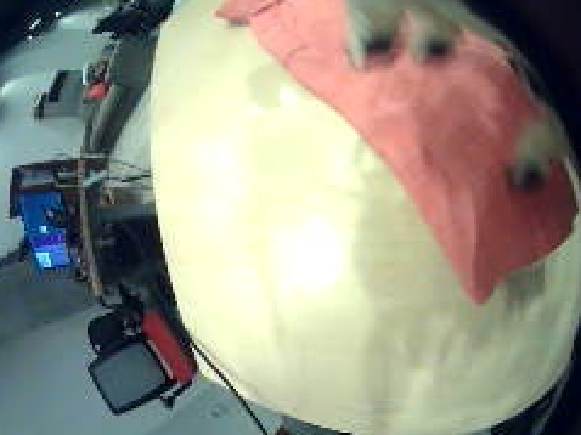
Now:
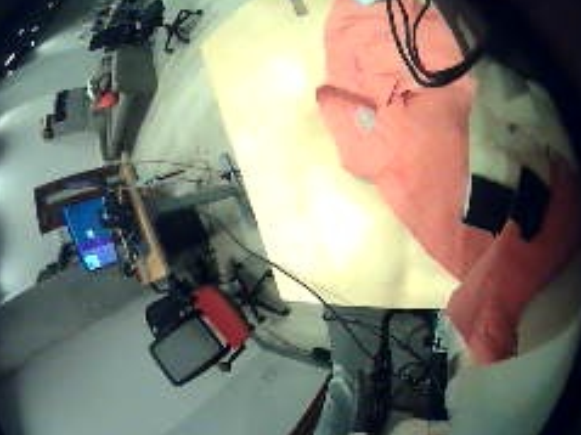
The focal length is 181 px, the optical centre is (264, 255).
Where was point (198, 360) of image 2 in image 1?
[139, 390]
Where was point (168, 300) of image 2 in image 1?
[112, 318]
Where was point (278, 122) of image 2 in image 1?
[199, 98]
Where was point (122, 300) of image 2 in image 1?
[72, 306]
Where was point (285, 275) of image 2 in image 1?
[201, 349]
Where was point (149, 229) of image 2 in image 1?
[88, 237]
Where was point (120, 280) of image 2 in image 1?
[70, 285]
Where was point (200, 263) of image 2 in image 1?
[159, 279]
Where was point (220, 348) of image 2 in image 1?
[164, 379]
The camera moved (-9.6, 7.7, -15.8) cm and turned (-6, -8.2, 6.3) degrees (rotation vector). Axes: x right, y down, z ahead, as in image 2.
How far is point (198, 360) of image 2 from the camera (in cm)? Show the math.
Match in image 1: (139, 390)
Lens distortion: too large to triangulate
Estimated depth: about 129.1 cm
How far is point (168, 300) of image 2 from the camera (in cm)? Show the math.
Match in image 1: (112, 318)
Lens distortion: too large to triangulate
Estimated depth: about 147.5 cm
